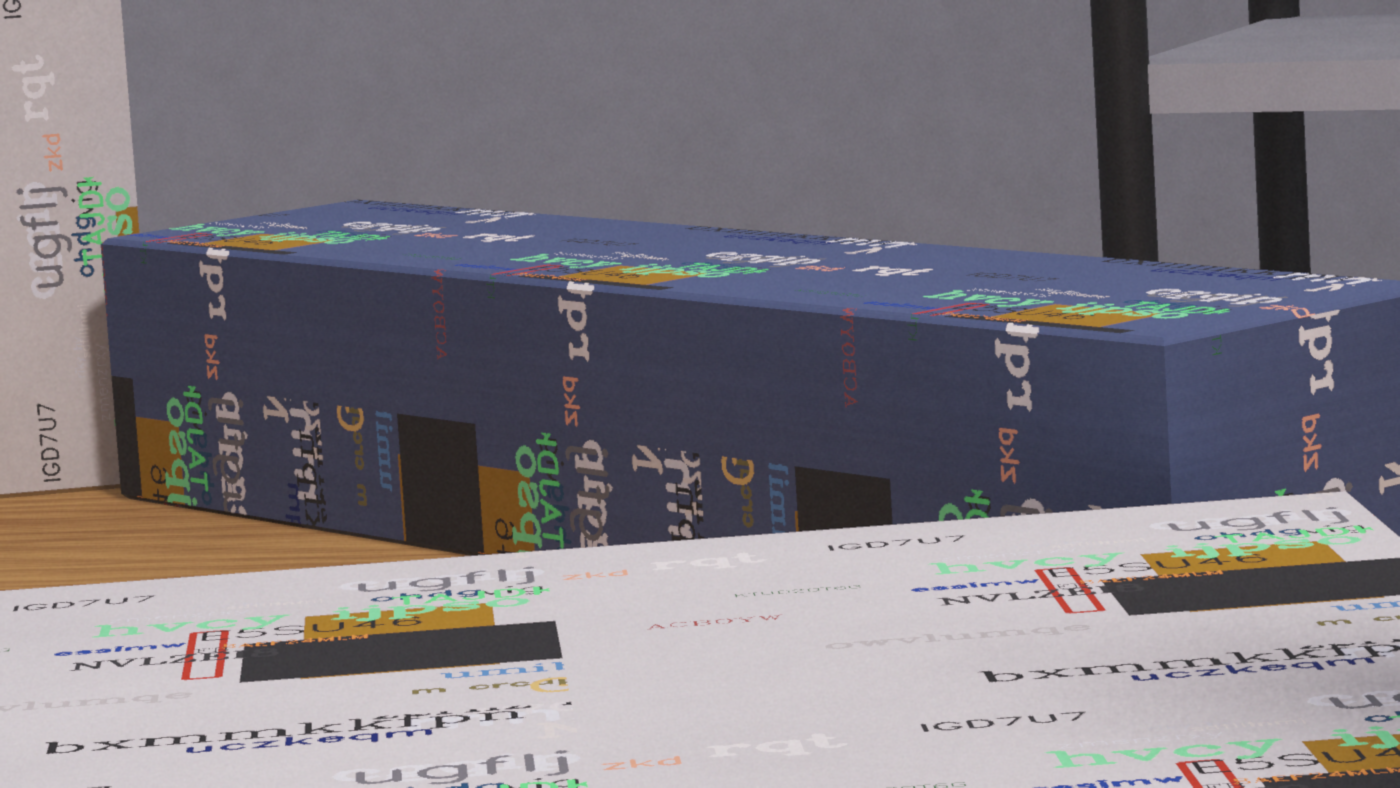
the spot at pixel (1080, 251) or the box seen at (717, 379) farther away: the spot at pixel (1080, 251)
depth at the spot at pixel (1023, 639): 459 mm
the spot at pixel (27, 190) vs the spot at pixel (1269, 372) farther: the spot at pixel (27, 190)
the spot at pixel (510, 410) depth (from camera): 618 mm
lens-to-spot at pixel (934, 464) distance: 558 mm
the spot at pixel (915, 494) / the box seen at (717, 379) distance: 36 mm
